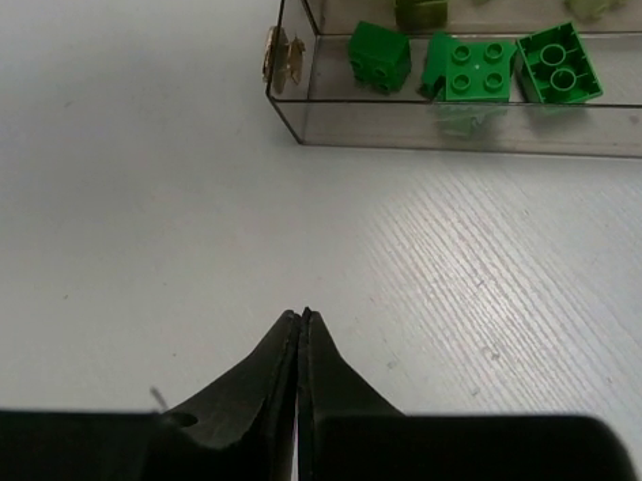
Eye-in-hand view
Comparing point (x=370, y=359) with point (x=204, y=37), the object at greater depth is point (x=204, y=37).
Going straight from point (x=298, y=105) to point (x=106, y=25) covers 21.0 centimeters.
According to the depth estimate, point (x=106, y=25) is 40.6 centimeters from the camera.
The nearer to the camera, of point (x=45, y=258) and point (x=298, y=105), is point (x=298, y=105).
